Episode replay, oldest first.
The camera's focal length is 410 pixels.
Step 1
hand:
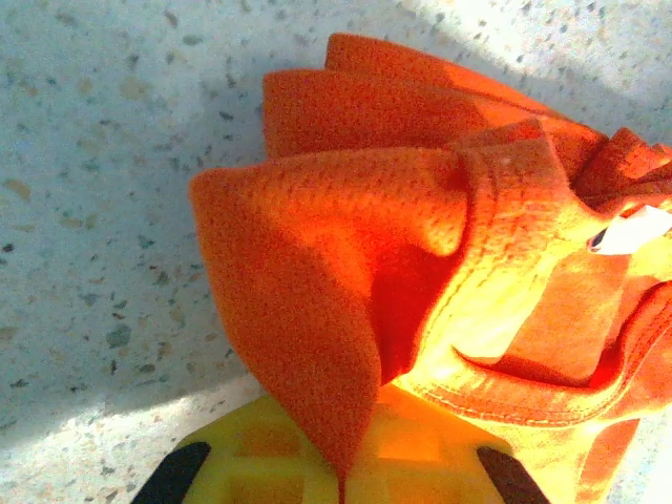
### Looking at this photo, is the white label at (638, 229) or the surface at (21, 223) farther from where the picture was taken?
the white label at (638, 229)

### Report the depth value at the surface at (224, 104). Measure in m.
0.080 meters

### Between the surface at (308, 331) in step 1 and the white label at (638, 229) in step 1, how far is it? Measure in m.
0.104 meters

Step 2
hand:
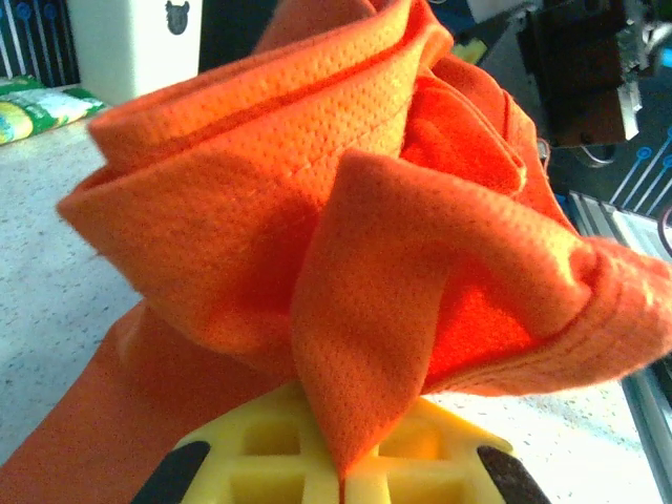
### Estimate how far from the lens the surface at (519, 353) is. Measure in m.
0.061 meters

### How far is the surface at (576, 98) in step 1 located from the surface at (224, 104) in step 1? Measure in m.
0.122 meters

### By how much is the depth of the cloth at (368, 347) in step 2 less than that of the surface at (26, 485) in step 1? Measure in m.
0.021 meters

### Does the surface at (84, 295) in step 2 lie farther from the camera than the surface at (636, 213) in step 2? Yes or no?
no

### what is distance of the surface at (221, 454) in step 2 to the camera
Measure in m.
0.060 meters

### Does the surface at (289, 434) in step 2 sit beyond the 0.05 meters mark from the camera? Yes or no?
yes

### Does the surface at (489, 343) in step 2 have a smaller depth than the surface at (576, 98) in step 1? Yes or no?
yes

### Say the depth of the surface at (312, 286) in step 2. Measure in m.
0.060 meters

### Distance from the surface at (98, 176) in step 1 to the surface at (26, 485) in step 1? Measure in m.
0.064 meters

